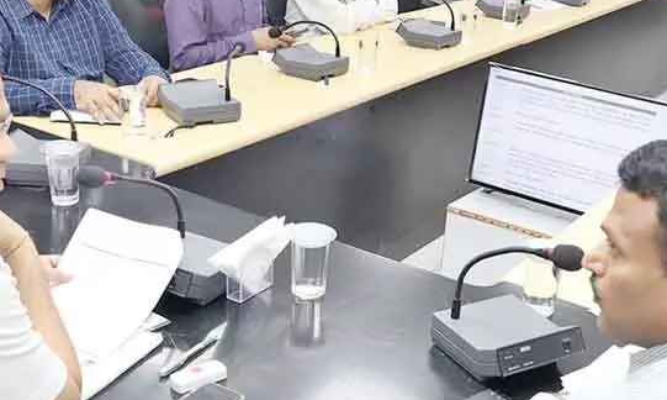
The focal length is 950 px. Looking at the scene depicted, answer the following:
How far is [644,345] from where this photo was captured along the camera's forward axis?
1057 millimetres

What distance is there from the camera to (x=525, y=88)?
7.89ft

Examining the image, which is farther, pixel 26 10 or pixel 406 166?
pixel 406 166

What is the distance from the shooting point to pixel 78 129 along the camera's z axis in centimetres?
243

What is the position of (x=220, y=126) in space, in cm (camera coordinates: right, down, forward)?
(-30, -19, 252)

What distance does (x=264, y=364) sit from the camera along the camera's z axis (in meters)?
1.43

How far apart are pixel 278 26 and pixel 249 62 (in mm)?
698

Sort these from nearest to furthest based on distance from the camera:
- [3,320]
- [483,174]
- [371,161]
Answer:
[3,320] < [483,174] < [371,161]

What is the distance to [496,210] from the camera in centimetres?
250

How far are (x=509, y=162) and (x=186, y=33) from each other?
1394 mm

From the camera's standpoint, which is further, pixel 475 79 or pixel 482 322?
pixel 475 79

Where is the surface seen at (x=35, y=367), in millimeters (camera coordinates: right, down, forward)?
(-358, 201, 1164)

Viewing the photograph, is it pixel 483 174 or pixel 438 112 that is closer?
pixel 483 174

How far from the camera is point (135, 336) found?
1.46 m

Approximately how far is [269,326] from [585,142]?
3.75 feet

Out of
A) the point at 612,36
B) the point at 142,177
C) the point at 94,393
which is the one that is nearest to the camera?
the point at 94,393

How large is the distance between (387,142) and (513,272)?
55.9 inches

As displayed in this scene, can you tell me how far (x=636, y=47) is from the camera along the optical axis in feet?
16.8

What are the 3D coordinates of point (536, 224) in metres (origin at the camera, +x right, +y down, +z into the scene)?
(0.52, 0.06, 2.41)

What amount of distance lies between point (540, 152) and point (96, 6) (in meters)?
1.41

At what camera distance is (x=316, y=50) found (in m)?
3.09

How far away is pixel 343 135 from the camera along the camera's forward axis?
2.99 metres

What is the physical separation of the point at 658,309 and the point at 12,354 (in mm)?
744
